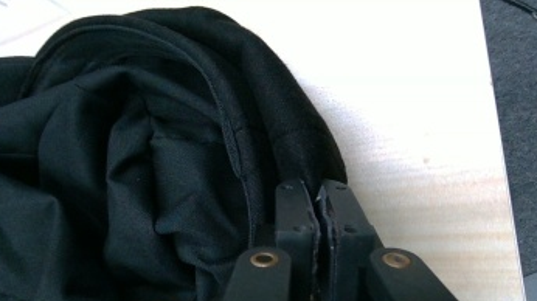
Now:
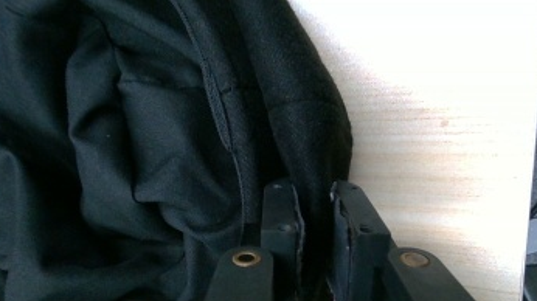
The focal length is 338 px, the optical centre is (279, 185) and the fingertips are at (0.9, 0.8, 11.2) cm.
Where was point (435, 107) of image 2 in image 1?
[416, 149]
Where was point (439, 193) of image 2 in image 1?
[431, 221]
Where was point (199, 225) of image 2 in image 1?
[210, 258]
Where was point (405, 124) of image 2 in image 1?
[393, 164]
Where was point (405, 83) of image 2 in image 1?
[389, 132]
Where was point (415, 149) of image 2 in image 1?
[404, 184]
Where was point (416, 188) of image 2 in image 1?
[409, 219]
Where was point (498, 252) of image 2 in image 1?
[494, 274]
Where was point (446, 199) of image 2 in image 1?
[437, 226]
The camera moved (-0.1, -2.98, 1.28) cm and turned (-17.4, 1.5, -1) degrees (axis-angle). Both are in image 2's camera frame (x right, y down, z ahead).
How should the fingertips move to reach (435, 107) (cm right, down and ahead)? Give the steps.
In image 1: (416, 149)
Lens distortion: small
Without the rotation = (416, 149) rotated by (17.4, -1.5, 1) degrees = (418, 42)
Disparity in y = 42 - 107 = -65 px
Pixels from centre = 42 - 185 = -143 px
Depth = (focal length * move down - pixels from centre * move ahead) / disparity = (338 * (-2.98) - (-143) * 1.28) / (-65) = (-1007.24 - (-183.04)) / (-65) = -824.2 / (-65) = 12.7 cm
Right of the camera = (x - centre x) * depth / focal length = (435 - 279) * 12.7 / 338 = 5.9 cm
Down from the camera = (y - centre y) * depth / focal length = (107 - 185) * 12.7 / 338 = -2.9 cm
Offset = (right, down, depth) - fingertips = (5.9, -2.9, 12.7) - (0.9, 0.8, 11.2) = (5.0, -3.7, 1.5) cm
Between the fingers? no
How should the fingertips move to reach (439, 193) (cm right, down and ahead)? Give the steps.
In image 1: (431, 221)
Lens distortion: small
Without the rotation = (431, 221) rotated by (17.4, -1.5, 1) degrees = (423, 120)
Disparity in y = 120 - 193 = -73 px
Pixels from centre = 120 - 185 = -65 px
Depth = (focal length * move down - pixels from centre * move ahead) / disparity = (338 * (-2.98) - (-65) * 1.28) / (-73) = (-1007.24 - (-83.2)) / (-73) = -924.04 / (-73) = 12.7 cm
Right of the camera = (x - centre x) * depth / focal length = (439 - 279) * 12.7 / 338 = 6.0 cm
Down from the camera = (y - centre y) * depth / focal length = (193 - 185) * 12.7 / 338 = 0.3 cm
Offset = (right, down, depth) - fingertips = (6.0, 0.3, 12.7) - (0.9, 0.8, 11.2) = (5.1, -0.5, 1.5) cm
Between the fingers? no
